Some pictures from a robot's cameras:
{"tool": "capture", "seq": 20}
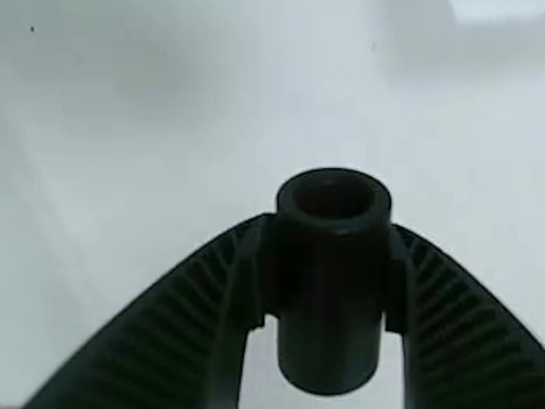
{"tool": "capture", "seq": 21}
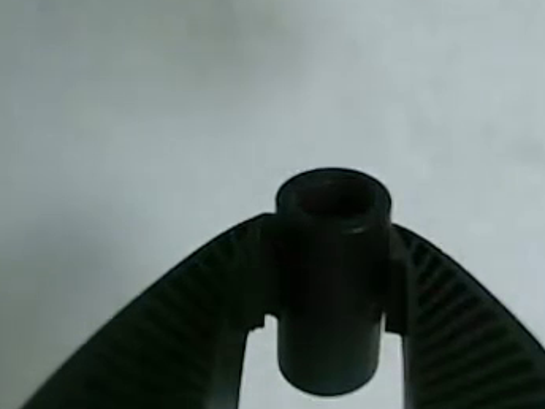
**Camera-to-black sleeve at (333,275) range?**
0.127 meters

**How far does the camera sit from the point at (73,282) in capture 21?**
0.206 meters

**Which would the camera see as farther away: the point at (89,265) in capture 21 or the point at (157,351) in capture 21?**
the point at (89,265) in capture 21

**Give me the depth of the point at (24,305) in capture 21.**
0.207 meters

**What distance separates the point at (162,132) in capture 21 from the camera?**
0.200 meters

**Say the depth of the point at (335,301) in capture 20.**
0.131 meters

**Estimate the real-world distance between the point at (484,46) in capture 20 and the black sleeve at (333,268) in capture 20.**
0.087 meters

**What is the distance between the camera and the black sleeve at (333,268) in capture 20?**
0.127 meters

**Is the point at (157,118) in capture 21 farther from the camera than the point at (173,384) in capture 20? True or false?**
true

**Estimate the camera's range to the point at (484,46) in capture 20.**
0.180 meters

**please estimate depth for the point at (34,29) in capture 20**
0.190 meters

